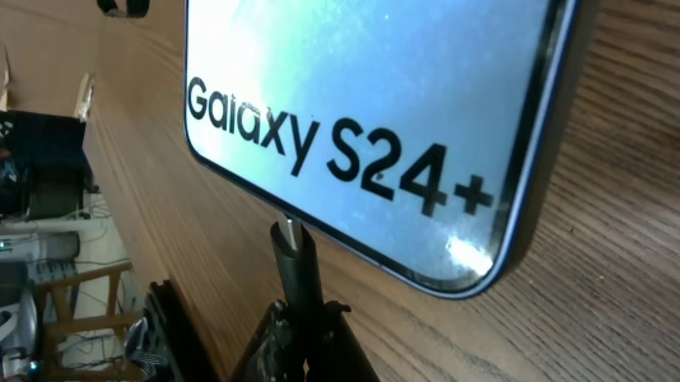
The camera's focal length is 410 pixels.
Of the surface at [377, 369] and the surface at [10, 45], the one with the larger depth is the surface at [10, 45].
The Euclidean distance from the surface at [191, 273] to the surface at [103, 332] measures 2275 mm.
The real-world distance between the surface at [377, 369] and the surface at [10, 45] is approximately 655 mm.
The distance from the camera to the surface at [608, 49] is 152 mm.
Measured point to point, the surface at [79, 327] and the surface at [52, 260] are 1849 mm apart.
